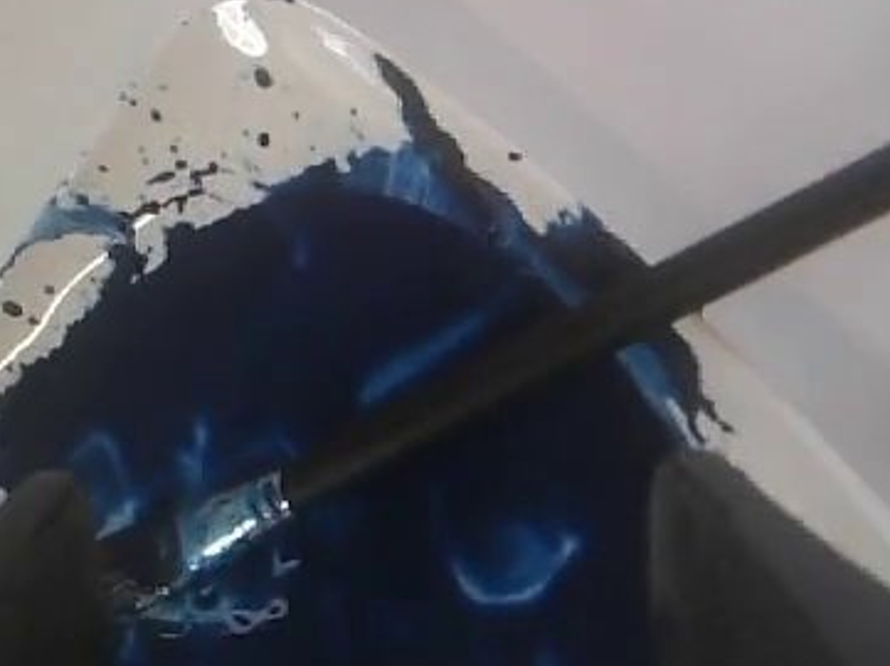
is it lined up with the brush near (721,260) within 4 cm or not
No.

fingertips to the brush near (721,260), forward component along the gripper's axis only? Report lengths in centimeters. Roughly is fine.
About 12 cm along the axis.

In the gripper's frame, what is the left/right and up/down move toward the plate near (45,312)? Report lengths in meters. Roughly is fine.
You'd move 0.08 m left and 0.06 m down.

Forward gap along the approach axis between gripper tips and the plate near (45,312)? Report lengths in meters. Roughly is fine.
Something like 0.20 m.

